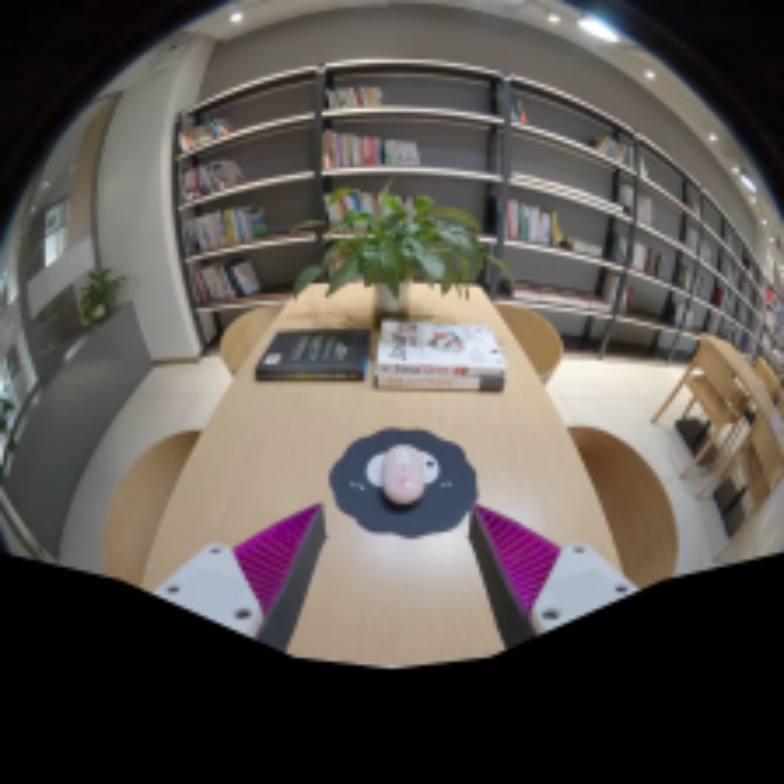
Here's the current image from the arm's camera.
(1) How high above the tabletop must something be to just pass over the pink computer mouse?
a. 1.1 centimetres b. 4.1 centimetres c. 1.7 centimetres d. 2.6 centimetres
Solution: b
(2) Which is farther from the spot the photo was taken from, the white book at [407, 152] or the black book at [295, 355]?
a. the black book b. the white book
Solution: b
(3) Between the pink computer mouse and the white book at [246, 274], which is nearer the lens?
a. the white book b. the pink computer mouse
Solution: b
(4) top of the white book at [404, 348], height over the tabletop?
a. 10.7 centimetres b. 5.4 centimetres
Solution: b
